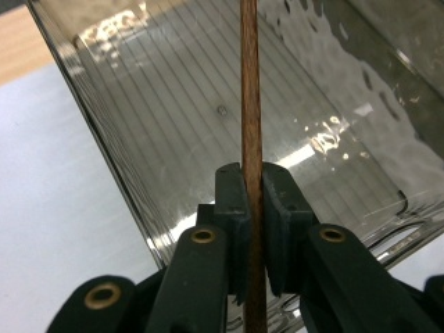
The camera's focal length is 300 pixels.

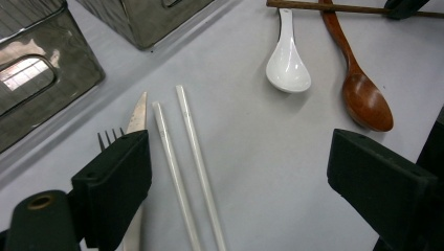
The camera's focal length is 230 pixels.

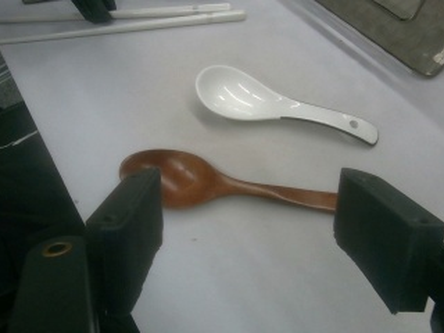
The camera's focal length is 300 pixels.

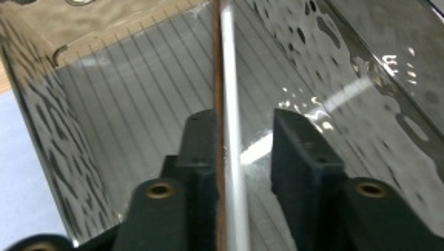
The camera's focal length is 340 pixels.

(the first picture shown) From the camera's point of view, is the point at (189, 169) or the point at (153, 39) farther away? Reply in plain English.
The farther one is the point at (153, 39).
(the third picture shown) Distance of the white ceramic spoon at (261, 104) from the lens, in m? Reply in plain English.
Close to 0.220 m.
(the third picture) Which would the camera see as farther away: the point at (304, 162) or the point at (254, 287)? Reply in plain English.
The point at (304, 162), by depth.
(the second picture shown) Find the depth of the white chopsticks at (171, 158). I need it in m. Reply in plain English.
It's roughly 0.189 m from the lens.
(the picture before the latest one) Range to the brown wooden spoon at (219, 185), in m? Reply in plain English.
Approximately 0.198 m.
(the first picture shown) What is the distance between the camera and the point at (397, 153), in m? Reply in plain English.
Looks like 0.213 m.
